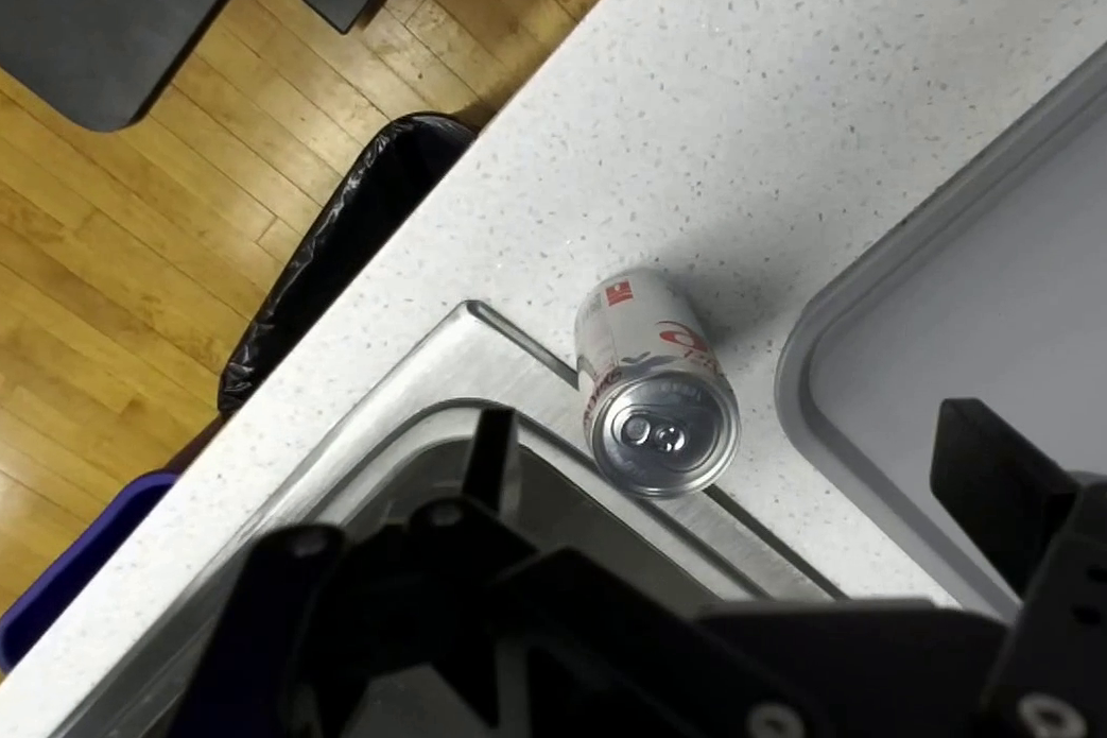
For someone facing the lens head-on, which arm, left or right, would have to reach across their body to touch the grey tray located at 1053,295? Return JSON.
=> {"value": "right"}
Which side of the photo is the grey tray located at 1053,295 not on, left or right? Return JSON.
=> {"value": "left"}
